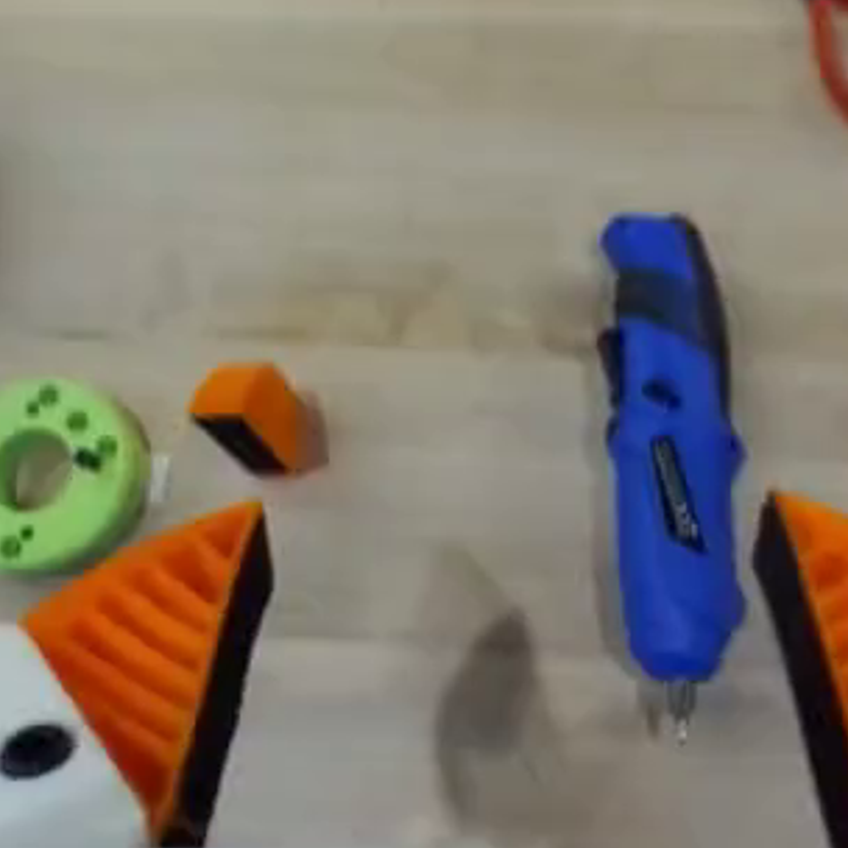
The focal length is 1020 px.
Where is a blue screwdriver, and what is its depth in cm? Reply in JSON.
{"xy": [662, 347], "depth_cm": 42.4}
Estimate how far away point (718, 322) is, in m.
0.43
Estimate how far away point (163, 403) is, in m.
0.47
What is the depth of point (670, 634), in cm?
38.7
